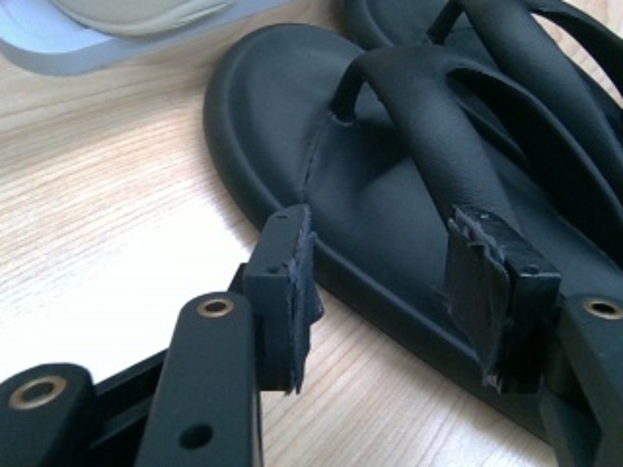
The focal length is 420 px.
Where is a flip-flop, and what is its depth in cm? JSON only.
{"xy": [388, 162], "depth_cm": 19.3}
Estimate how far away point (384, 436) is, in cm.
15.9
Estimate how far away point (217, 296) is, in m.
0.076
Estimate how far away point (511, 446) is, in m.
0.173
